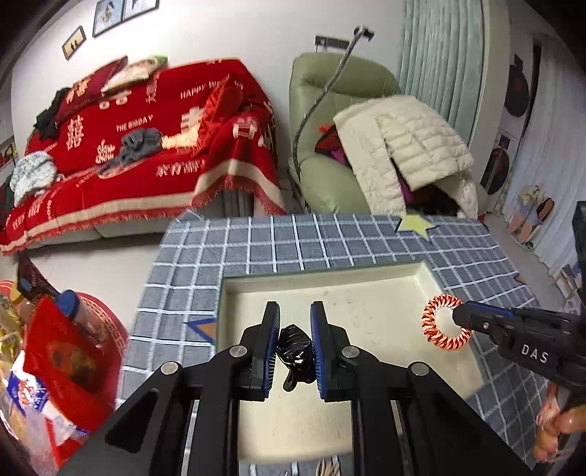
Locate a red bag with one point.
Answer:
(66, 352)

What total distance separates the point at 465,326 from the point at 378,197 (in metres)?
0.539

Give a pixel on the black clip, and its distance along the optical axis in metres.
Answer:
(293, 352), 0.102 metres

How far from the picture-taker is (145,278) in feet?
3.151

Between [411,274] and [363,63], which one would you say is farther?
[363,63]

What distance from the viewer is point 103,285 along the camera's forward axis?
88.4 cm

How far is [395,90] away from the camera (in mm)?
1043

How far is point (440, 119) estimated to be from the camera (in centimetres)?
63.7

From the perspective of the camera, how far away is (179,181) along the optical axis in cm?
82.0

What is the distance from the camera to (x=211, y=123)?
0.834 m

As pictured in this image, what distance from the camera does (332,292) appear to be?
0.296m

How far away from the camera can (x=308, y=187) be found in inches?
27.69

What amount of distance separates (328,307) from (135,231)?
1129mm

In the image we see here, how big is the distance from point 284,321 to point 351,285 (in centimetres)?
10.8

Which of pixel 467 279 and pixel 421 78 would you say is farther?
pixel 421 78

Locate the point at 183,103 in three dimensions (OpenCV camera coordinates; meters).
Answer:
(-0.697, -0.917, 1.061)

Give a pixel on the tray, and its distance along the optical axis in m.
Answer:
(329, 272), 0.288 m

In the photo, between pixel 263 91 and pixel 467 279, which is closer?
pixel 467 279

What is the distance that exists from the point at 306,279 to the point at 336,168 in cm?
56.0

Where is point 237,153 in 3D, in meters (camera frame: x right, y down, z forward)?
(-0.210, -0.352, 0.752)
